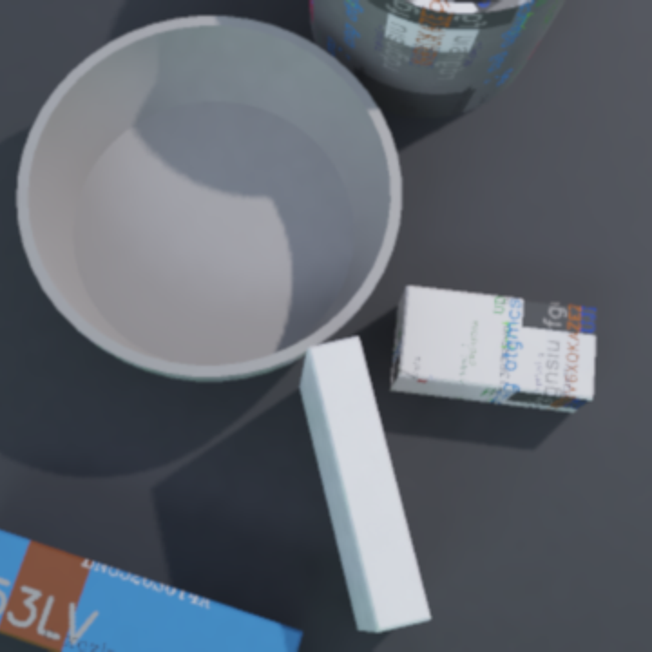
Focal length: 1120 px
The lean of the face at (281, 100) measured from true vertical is 17 degrees.
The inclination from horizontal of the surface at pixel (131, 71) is 80 degrees.
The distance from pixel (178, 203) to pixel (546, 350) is 12.9 cm.
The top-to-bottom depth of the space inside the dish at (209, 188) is 3.7 cm.
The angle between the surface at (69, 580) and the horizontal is 0 degrees.
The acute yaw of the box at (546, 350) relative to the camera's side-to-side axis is 6 degrees.
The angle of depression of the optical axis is 75 degrees.
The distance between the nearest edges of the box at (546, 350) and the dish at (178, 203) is 1.1 cm.
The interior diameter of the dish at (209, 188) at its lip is 11.0 cm.
